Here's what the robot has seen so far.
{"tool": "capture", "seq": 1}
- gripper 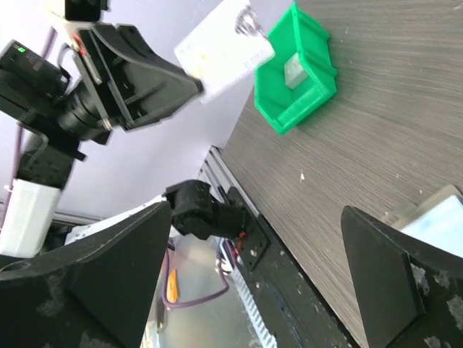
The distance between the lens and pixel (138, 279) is 11.5 centimetres.
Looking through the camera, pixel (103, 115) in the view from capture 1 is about 31.5 centimetres away.
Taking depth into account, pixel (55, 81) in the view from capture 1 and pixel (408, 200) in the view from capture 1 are 40.1 centimetres apart.
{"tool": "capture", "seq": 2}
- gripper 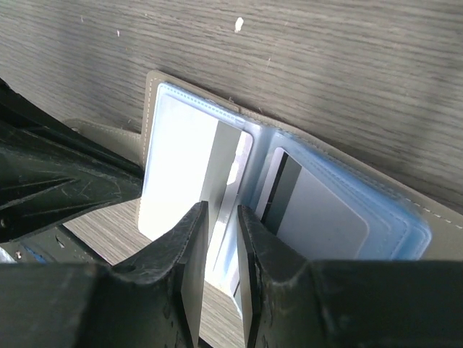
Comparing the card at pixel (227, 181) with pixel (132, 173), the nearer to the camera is the card at pixel (227, 181).
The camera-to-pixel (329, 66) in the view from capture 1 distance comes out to 46.8 centimetres.
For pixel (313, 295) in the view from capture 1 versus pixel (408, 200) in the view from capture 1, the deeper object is pixel (313, 295) in the view from capture 1.
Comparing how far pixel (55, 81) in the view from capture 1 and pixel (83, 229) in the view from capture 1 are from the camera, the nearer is pixel (55, 81) in the view from capture 1.
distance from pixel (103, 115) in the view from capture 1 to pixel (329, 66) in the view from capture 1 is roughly 33.2 centimetres
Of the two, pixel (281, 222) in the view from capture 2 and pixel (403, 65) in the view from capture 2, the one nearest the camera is pixel (403, 65) in the view from capture 2.
